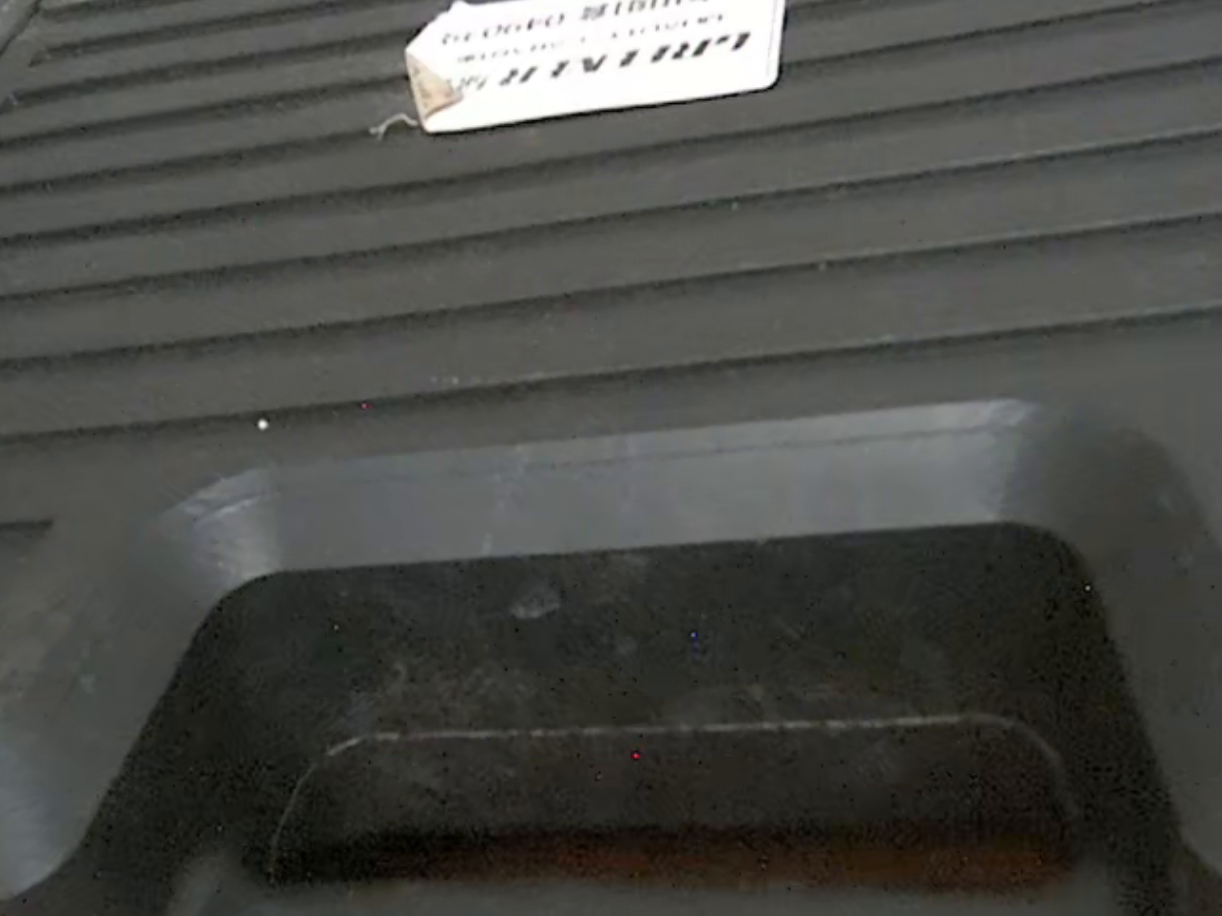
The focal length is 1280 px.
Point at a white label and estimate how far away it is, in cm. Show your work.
Position in the image: (637, 42)
Endpoints: (411, 78), (782, 19)
Size in the image = √((782 - 411)² + (78 - 19)²) = 376 px
Physical size ≈ 6.3 cm
Distance = focal length · physical size / size in the image = 1280 · 6.3 / 376 = 21.4 cm
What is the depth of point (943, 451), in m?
0.142
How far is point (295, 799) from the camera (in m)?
0.179
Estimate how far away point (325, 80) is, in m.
0.229
